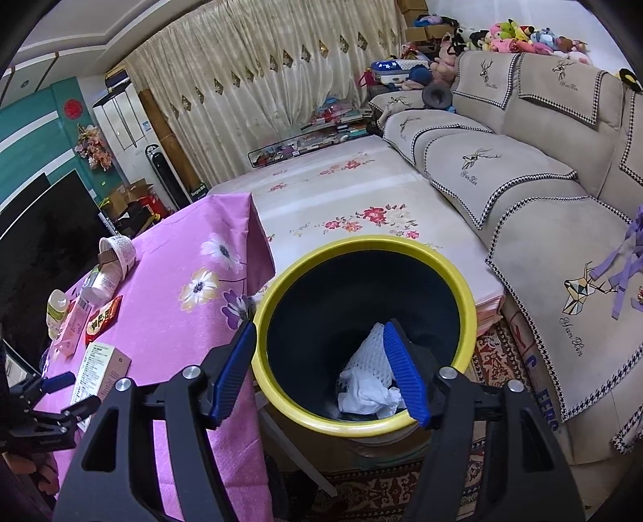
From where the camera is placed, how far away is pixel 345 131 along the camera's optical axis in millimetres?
2124

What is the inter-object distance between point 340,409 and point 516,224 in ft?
2.17

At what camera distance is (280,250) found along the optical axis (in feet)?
3.86

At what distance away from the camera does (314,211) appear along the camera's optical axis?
1340mm

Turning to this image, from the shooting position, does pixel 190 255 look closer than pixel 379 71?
Yes

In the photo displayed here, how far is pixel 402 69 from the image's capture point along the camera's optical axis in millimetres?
1466

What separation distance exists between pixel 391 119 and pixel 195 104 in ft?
6.79

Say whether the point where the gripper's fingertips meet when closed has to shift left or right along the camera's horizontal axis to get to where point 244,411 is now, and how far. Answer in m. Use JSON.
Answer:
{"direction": "left", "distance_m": 0.068}

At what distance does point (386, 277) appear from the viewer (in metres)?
0.32

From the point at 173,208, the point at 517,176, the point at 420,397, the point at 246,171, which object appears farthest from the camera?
the point at 246,171

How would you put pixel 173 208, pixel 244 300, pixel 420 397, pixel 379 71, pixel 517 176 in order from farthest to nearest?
pixel 173 208 > pixel 379 71 > pixel 517 176 > pixel 244 300 > pixel 420 397

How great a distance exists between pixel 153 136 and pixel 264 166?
128.6cm

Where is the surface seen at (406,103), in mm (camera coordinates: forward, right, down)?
(1484, 651, -1193)

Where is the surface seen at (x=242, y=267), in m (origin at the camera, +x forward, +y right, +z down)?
(0.351, -0.113, 0.007)

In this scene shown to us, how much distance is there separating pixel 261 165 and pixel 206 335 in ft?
7.90

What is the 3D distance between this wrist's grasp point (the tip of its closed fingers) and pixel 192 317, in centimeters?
17.5

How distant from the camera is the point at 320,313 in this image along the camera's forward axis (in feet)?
1.12

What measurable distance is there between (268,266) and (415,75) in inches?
76.39

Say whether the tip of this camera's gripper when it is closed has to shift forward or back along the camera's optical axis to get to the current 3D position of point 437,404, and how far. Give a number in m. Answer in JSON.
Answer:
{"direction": "back", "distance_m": 0.069}

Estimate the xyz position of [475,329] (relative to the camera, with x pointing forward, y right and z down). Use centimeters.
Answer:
(18.0, 13.6, 5.9)

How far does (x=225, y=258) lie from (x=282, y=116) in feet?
8.58

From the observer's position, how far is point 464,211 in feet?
2.83

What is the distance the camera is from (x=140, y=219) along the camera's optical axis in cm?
178.3

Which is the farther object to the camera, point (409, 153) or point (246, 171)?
point (246, 171)

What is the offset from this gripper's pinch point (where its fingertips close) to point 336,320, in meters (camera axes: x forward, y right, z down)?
(0.233, 0.025, 0.050)

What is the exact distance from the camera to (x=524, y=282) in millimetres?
510
